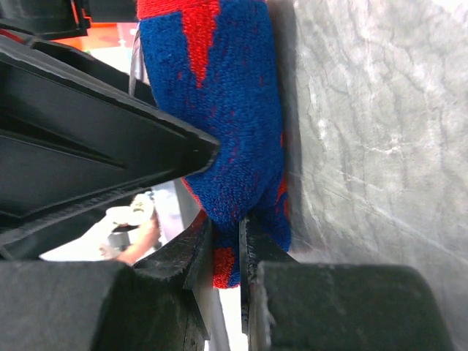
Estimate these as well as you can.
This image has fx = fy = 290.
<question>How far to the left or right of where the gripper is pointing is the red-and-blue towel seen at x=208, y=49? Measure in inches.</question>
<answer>0.2 inches left</answer>
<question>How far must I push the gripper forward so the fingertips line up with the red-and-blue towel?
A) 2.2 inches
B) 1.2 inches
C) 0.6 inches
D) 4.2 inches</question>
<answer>C)</answer>
